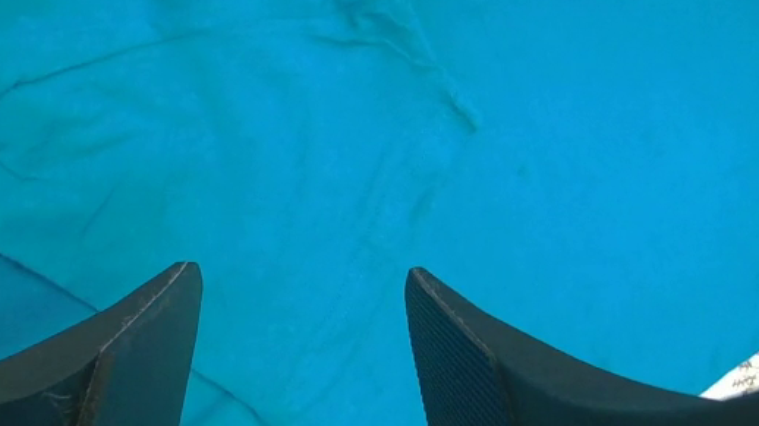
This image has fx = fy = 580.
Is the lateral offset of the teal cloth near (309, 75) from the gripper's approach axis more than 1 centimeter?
yes

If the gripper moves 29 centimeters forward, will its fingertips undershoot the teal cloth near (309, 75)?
no

